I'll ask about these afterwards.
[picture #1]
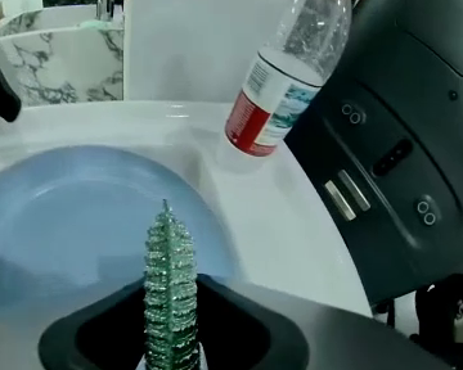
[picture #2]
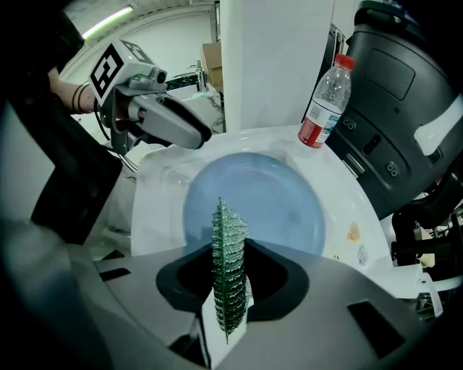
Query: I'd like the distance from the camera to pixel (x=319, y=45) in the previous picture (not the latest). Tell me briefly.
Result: 4.9 in, roughly.
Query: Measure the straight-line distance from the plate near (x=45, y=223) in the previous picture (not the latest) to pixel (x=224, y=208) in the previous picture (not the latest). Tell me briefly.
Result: I'd say 7.3 in.
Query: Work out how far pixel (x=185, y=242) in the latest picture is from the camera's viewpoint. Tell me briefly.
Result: I'd estimate 6.2 in.
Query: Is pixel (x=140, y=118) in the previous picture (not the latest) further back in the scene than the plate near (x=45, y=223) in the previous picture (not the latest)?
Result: Yes
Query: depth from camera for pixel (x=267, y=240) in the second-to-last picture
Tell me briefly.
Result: Depth: 8.2 in.
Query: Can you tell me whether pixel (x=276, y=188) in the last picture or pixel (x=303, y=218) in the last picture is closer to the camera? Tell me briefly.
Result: That's pixel (x=303, y=218) in the last picture.
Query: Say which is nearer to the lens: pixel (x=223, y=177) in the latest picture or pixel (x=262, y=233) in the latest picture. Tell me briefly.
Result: It's pixel (x=262, y=233) in the latest picture.
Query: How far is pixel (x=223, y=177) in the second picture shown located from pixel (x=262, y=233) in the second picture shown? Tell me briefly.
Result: Just about 5.1 in.
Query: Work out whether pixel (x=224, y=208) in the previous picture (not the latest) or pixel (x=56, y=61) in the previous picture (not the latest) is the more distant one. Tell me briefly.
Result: Pixel (x=56, y=61) in the previous picture (not the latest) is the more distant one.
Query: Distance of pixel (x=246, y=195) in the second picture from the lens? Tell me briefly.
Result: 8.2 in, roughly.
